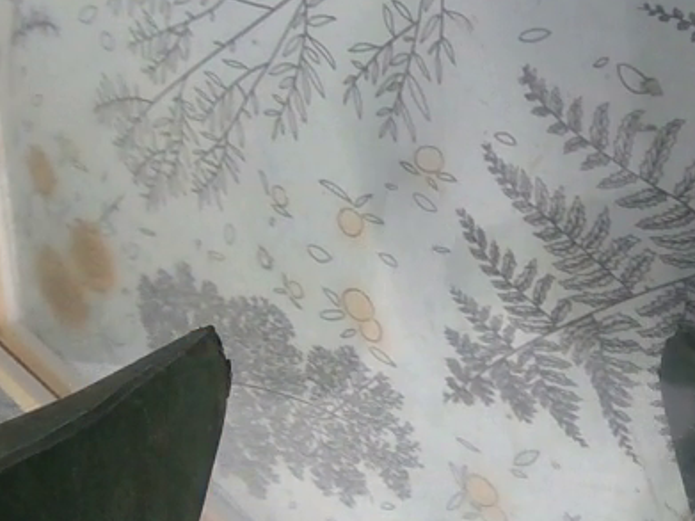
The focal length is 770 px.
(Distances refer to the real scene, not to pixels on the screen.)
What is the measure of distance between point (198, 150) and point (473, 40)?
0.108 metres

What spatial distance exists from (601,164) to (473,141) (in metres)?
0.030

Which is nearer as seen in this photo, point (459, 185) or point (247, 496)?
point (459, 185)

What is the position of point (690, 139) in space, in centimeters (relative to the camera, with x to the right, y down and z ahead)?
(6.2, -2.2, 13.2)

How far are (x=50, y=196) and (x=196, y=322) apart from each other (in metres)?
0.089

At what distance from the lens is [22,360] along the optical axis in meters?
0.381

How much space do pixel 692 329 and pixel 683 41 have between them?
0.055m

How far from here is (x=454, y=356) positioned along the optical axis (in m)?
0.193

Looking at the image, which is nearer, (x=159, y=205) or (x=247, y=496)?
(x=159, y=205)

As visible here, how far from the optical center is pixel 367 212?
19.7 centimetres

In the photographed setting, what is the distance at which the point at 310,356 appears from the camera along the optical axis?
0.235 meters

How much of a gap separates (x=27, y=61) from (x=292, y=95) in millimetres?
137

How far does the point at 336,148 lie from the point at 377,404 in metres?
0.075

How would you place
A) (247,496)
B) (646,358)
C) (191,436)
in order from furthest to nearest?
(247,496)
(646,358)
(191,436)

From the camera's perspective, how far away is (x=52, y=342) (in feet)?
1.205

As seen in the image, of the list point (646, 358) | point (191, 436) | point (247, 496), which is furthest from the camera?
point (247, 496)

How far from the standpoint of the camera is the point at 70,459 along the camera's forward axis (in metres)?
0.095

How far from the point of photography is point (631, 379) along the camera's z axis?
0.159m

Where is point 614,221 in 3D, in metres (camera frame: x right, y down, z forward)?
(0.054, -0.008, 0.149)

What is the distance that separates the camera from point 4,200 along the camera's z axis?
344mm

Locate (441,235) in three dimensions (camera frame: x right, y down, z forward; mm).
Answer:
(23, -6, 182)

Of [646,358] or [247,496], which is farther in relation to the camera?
[247,496]

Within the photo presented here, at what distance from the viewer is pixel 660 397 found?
0.155 m
